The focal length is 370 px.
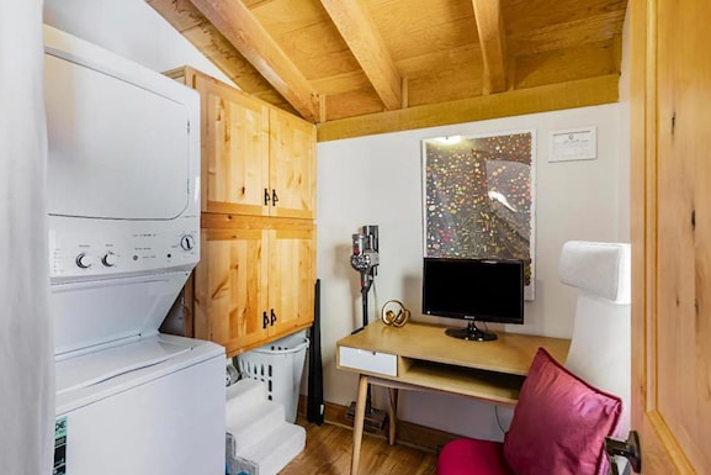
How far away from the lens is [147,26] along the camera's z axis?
2.02 m

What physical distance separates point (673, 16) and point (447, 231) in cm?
166

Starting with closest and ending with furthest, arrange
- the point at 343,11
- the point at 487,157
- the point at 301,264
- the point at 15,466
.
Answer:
the point at 15,466 < the point at 343,11 < the point at 487,157 < the point at 301,264

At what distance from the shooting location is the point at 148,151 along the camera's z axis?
1.30 meters

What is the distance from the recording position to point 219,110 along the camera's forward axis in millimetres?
1799

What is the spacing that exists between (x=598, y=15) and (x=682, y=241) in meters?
1.75

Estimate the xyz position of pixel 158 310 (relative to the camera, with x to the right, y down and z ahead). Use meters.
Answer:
(-0.78, 0.29, 1.48)

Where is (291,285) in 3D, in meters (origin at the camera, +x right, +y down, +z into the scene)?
(-0.40, 0.30, 2.29)

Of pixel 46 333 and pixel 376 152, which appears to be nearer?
pixel 46 333

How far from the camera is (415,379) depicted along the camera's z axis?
165 centimetres

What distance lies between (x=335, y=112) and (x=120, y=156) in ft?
5.06

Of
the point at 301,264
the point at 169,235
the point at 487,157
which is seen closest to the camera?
the point at 169,235

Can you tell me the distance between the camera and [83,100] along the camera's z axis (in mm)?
1117

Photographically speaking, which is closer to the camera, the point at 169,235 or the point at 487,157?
the point at 169,235

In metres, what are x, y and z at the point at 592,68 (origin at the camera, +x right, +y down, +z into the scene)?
(1.19, -0.84, 1.80)

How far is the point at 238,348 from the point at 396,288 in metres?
0.98

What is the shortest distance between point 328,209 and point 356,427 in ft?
4.56

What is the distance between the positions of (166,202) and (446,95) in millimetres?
1619

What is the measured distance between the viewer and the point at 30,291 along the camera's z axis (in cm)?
69

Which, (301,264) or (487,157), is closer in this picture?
(487,157)

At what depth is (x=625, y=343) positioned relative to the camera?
42.9 inches

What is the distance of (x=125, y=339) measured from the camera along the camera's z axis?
1.40m

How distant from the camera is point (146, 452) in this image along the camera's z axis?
3.66 feet
